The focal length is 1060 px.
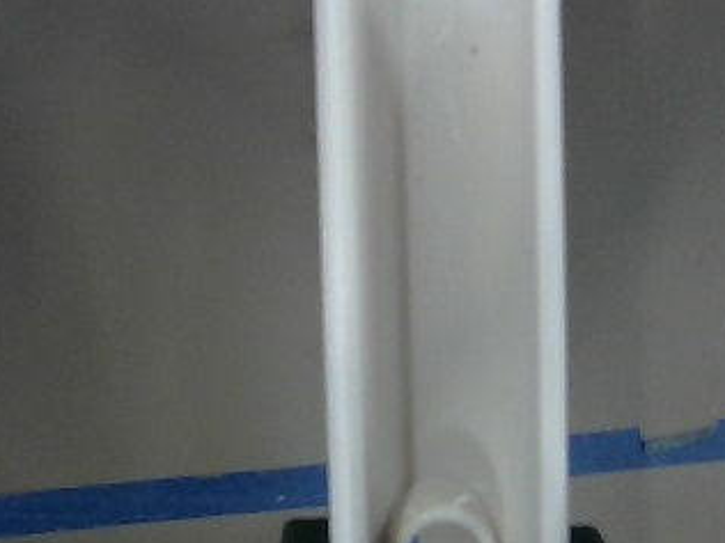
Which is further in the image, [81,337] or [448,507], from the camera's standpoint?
[81,337]

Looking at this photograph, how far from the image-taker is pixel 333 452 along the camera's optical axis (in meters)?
0.14

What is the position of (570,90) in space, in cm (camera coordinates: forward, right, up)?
(20.9, 4.0, 3.5)

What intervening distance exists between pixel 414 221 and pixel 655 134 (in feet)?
0.25

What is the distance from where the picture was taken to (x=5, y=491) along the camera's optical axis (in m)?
0.21

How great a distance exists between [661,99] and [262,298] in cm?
8.8

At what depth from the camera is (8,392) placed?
0.21 m

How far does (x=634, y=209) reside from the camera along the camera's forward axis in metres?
0.21

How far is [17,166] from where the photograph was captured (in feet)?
0.67

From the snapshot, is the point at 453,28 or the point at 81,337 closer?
the point at 453,28

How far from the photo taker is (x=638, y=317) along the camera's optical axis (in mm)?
218

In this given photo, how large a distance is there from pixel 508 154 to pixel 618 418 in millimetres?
87

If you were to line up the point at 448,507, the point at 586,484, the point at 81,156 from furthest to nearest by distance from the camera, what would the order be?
the point at 586,484
the point at 81,156
the point at 448,507

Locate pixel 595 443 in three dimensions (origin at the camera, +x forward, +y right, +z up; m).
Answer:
(0.222, 0.049, -0.036)

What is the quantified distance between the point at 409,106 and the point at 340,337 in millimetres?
37

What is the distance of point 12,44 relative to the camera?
0.652ft

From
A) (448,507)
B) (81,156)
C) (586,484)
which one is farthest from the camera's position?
(586,484)

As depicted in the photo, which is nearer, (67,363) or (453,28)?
(453,28)

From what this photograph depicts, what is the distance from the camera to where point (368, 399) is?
0.483 ft

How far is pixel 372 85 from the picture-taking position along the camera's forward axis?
0.507 feet

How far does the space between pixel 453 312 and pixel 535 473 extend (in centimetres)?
2.7

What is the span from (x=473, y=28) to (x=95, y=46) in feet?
0.26

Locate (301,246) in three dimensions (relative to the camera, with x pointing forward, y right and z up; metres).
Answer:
(0.210, -0.012, 0.005)
